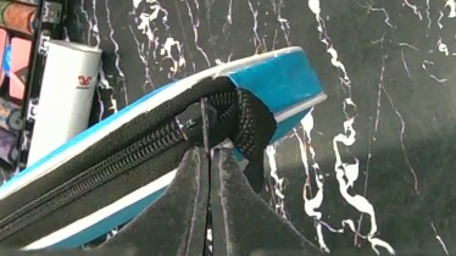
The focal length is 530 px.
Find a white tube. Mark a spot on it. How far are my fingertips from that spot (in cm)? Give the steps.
Where the fingertips would meet: pixel (212, 161), depth ≈ 14.9 cm
White tube: pixel (64, 96), depth ≈ 65.0 cm
Ahead = object depth − fingertip depth = 65.0 − 14.9 = 50.1 cm
Right of the fingertips ≈ -18.8 cm
Down from the fingertips ≈ -1.2 cm
Distance = √(ahead² + right² + down²) = √(50.1² + (-18.8)² + (-1.2)²) = 53.5 cm
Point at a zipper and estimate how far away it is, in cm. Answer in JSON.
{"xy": [185, 131], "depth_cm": 16.0}
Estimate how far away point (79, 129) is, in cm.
66.8
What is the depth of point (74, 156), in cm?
19.3
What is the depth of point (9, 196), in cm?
21.8
